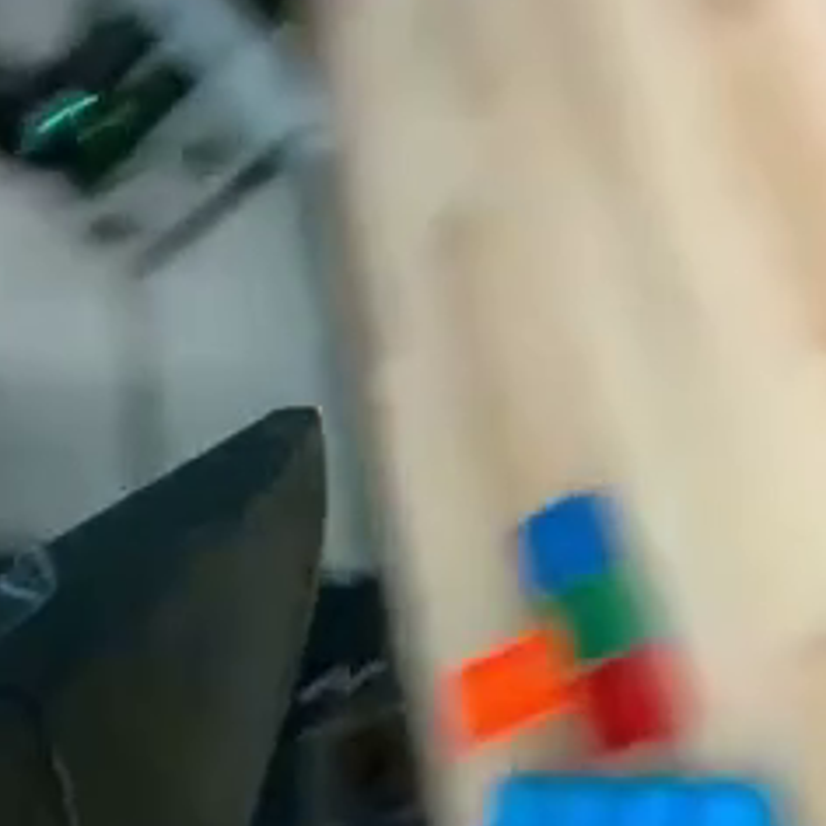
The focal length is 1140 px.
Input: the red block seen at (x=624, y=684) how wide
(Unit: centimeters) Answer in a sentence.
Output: For the red block seen at (x=624, y=684), the width is 3.2 cm.
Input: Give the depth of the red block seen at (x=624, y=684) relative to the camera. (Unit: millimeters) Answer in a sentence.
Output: The red block seen at (x=624, y=684) sits 413 mm from the camera.
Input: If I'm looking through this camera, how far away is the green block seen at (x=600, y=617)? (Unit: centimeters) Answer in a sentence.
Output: The green block seen at (x=600, y=617) is at a depth of 42.5 cm.
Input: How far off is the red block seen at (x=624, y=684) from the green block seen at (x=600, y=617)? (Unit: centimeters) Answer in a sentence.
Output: In the real scene, the green block seen at (x=600, y=617) and the red block seen at (x=624, y=684) are separated by 2.5 cm, point to point.
